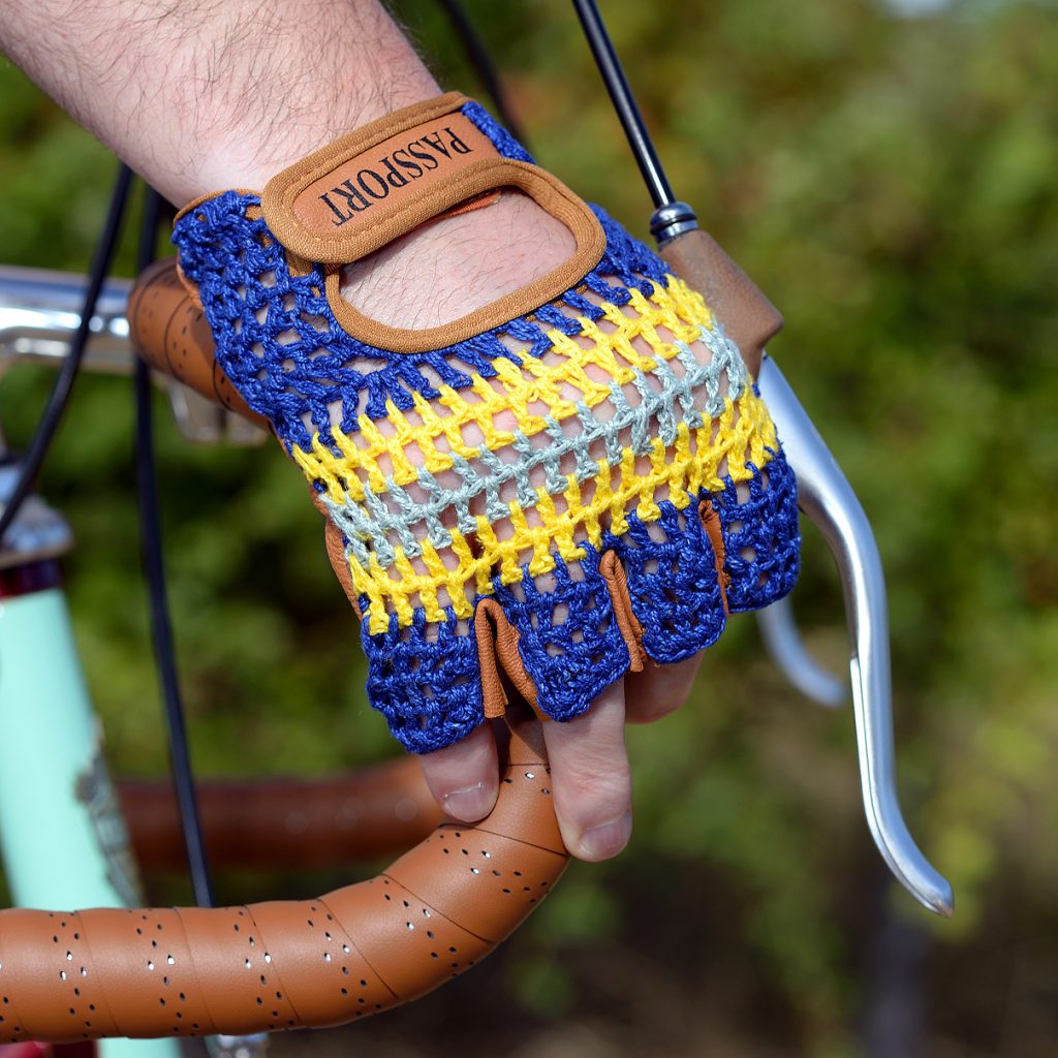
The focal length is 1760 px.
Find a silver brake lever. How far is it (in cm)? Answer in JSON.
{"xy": [864, 631], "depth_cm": 41.9}
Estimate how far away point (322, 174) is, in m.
0.40
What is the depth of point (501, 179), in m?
0.41
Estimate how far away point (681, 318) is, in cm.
40.7
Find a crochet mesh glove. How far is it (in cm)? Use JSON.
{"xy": [496, 432], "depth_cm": 38.3}
